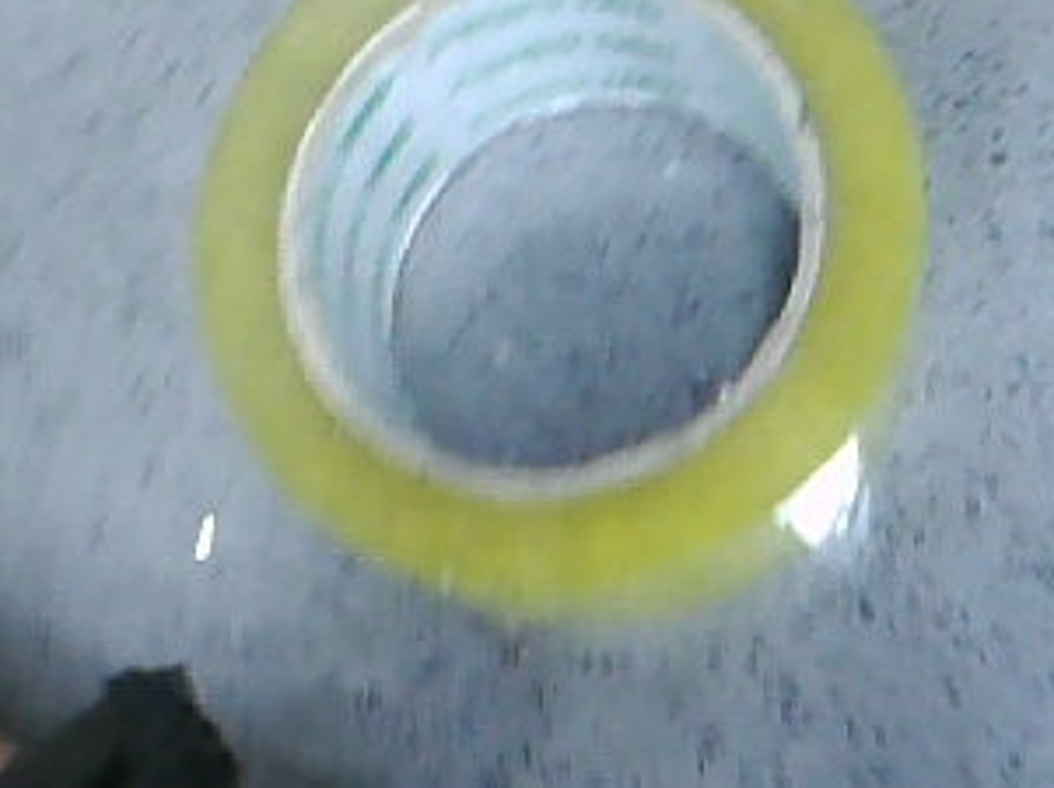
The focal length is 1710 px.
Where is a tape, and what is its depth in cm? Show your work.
Pixel: (523, 1)
Opposite edges: (223, 135), (902, 345)
Size in the image = √((902 − 223)² + (345 − 135)²) = 711 px
Physical size ≈ 10.9 cm
Depth = focal length × physical size / size in the image = 1710 × 10.9 / 711 = 26.2 cm
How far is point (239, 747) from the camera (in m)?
0.292
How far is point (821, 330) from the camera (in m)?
0.246
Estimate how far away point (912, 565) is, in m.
0.285
